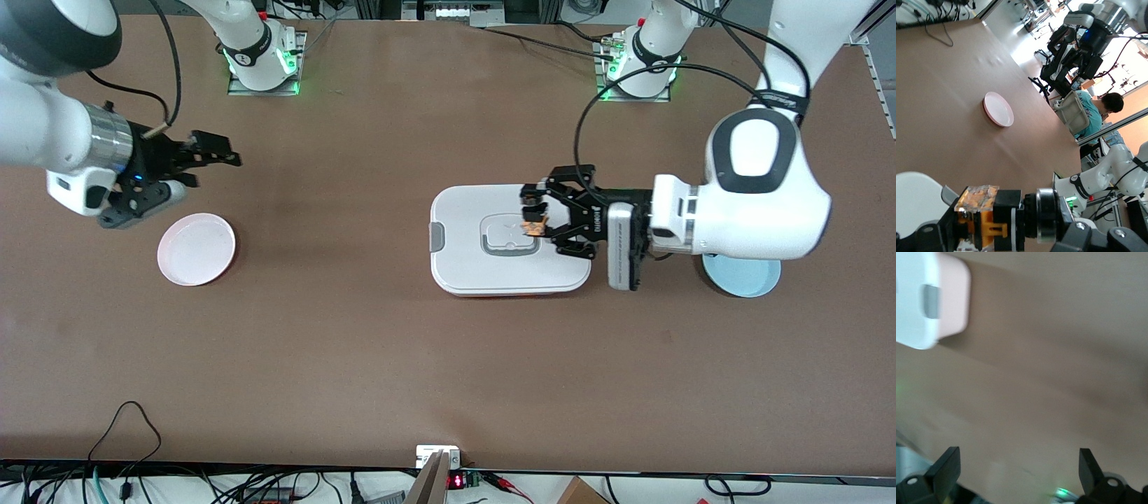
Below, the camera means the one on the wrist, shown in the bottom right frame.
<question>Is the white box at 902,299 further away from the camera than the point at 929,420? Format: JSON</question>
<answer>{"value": false}</answer>
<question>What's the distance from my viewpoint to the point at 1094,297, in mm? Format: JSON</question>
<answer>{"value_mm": 434}</answer>
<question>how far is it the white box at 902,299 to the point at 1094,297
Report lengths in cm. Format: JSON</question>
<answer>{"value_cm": 43}</answer>
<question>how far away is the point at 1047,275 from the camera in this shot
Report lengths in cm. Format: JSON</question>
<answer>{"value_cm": 46}</answer>
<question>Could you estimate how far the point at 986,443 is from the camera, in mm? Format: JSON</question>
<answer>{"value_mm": 727}</answer>
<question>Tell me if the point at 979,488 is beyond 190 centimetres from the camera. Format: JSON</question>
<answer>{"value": false}</answer>
